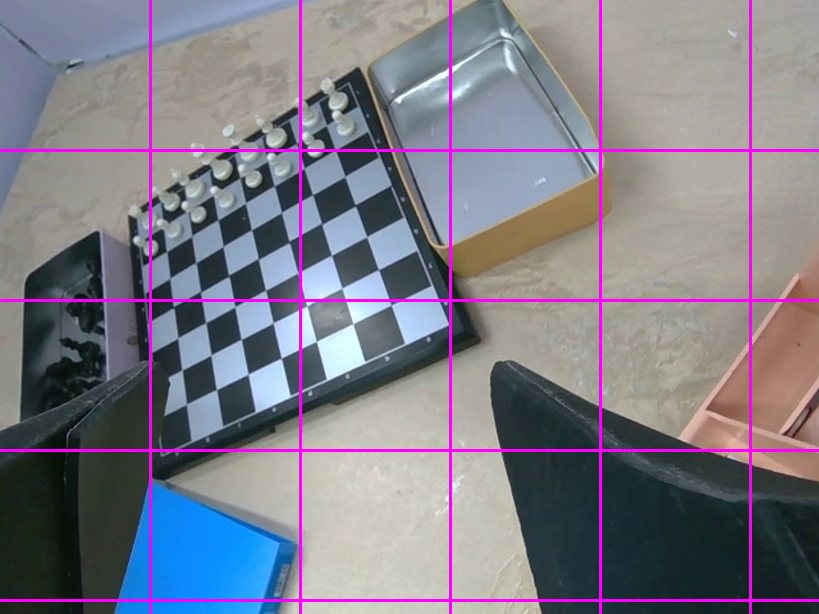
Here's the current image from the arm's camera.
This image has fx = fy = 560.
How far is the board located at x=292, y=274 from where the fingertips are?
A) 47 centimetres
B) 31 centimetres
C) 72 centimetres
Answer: B)
